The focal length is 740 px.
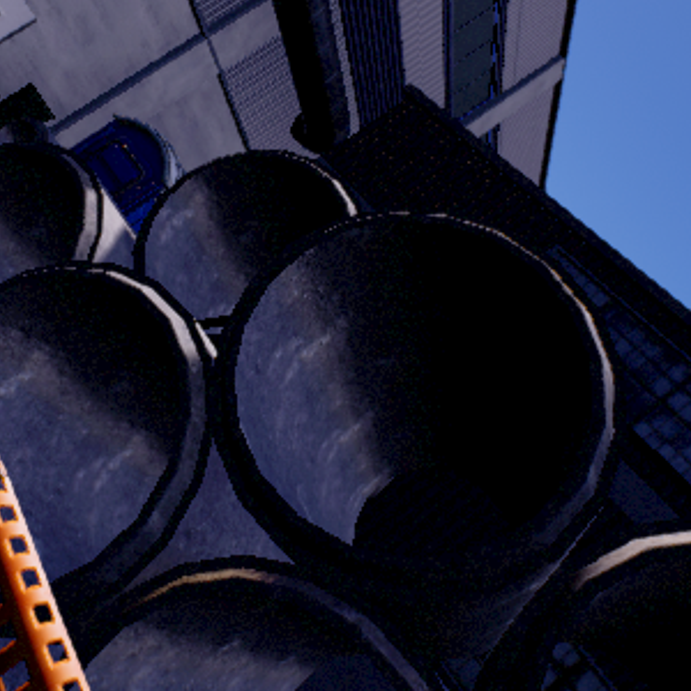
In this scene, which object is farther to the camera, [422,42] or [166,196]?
[422,42]

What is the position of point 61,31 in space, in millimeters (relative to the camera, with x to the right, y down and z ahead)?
(-4672, -5152, 10935)

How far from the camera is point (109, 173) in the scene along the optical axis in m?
8.95

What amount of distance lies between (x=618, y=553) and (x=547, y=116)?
22793mm

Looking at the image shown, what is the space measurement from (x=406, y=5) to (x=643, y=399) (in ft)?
32.2

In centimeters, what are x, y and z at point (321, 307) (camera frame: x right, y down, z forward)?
(-18, -27, 485)

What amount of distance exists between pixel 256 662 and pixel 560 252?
8.25 meters

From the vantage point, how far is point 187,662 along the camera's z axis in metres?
4.71

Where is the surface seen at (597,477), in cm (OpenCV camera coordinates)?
(111, 55, 369)

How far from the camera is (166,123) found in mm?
13965

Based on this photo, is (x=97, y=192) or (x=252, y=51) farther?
(x=252, y=51)

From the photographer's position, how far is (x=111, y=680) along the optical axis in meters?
3.88

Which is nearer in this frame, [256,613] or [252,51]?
[256,613]

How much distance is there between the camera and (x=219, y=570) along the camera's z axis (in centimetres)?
372

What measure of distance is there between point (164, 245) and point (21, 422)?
2.08 metres

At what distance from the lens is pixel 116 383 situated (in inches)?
233

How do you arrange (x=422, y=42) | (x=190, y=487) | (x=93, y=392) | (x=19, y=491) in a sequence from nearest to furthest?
1. (x=190, y=487)
2. (x=19, y=491)
3. (x=93, y=392)
4. (x=422, y=42)

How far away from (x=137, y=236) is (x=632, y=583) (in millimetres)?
4827

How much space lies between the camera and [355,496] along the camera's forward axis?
8544 mm

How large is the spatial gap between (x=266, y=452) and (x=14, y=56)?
953cm

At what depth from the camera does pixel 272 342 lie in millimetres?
4539

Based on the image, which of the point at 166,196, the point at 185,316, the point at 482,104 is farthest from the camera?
the point at 482,104

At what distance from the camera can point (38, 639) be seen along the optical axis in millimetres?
1869
